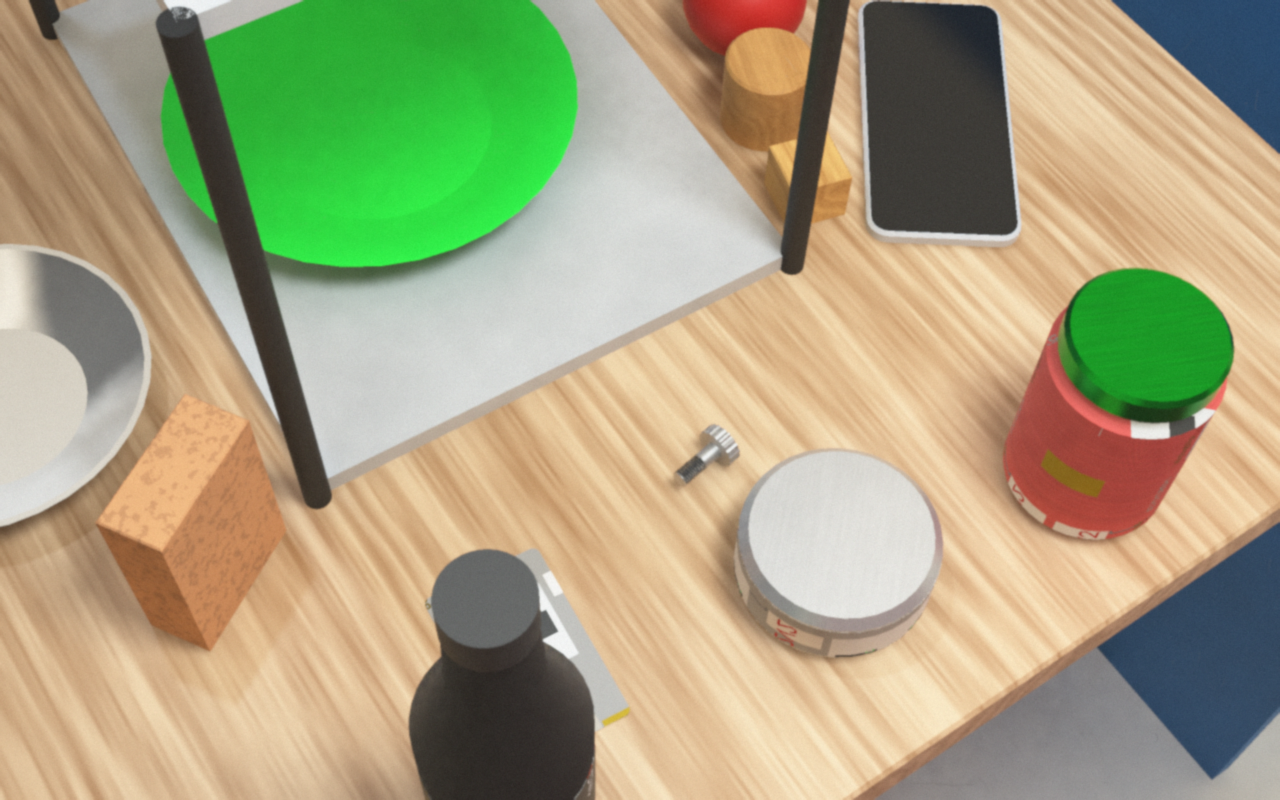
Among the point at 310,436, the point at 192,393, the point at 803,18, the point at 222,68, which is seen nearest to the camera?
the point at 310,436

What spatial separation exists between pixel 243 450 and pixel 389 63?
0.27 metres

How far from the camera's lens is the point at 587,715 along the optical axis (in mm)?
547

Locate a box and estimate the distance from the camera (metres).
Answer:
[194, 522], 0.647 metres

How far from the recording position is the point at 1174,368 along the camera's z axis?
658 mm

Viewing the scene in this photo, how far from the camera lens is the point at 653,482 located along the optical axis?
29.76 inches

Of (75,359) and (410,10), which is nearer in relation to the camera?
(75,359)

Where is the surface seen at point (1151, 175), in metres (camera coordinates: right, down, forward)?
(0.254, -0.112, 0.852)

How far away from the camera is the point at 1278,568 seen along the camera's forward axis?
128.4 centimetres

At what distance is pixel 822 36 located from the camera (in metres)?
0.68

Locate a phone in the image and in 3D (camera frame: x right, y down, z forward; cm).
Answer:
(936, 125), at (14.8, -13.7, 85.5)

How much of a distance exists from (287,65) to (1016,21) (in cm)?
38.0

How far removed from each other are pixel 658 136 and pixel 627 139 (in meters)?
0.01

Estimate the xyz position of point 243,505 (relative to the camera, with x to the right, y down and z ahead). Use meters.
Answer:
(-0.159, 0.042, 0.685)

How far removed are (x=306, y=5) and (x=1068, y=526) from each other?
453mm

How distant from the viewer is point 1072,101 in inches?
34.50

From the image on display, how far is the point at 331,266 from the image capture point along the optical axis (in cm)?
80.0

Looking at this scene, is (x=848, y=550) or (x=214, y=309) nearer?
(x=848, y=550)

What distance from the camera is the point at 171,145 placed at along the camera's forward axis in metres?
0.80
